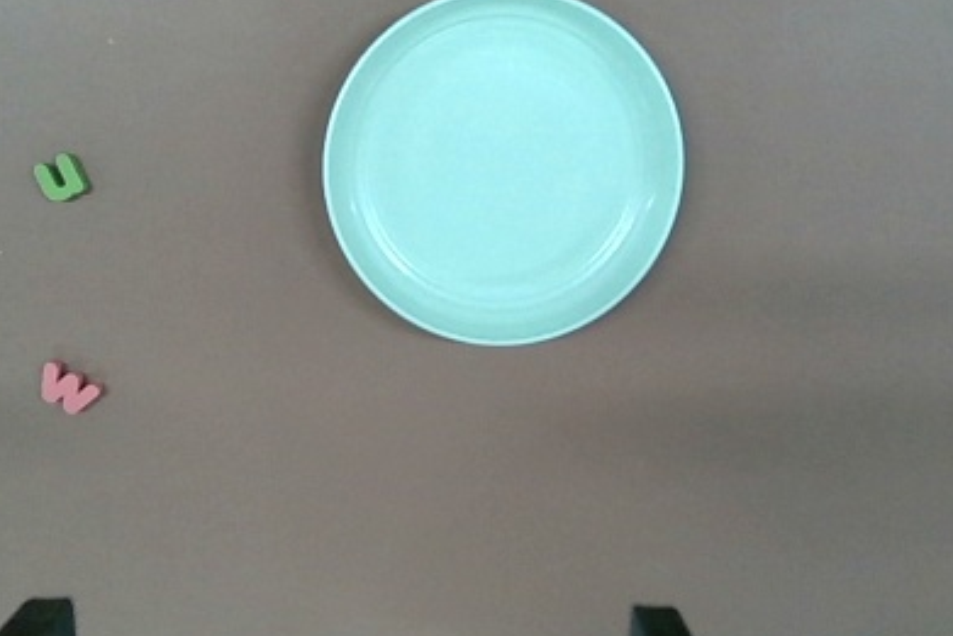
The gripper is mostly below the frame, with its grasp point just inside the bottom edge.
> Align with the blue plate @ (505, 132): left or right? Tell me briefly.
My answer: right.
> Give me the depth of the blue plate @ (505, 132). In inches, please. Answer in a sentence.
The blue plate @ (505, 132) sits about 21.1 inches away.
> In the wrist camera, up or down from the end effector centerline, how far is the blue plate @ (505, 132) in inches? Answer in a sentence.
Moving 4.0 inches up aligns it.
